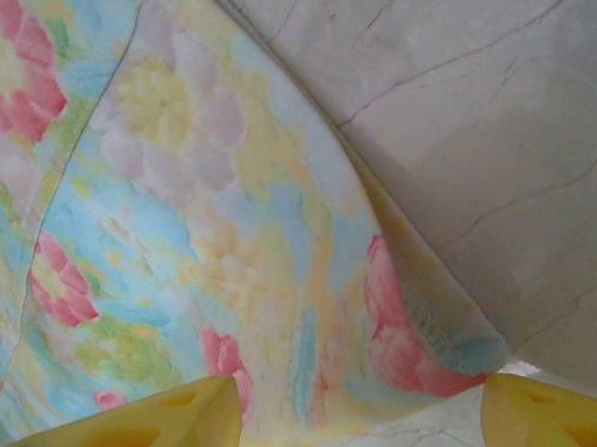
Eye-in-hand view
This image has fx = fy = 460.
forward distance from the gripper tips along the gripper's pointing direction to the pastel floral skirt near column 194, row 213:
5.2 cm.
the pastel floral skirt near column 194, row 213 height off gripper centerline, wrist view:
Up 1.8 cm.
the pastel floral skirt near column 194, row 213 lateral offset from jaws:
Left 4.7 cm.
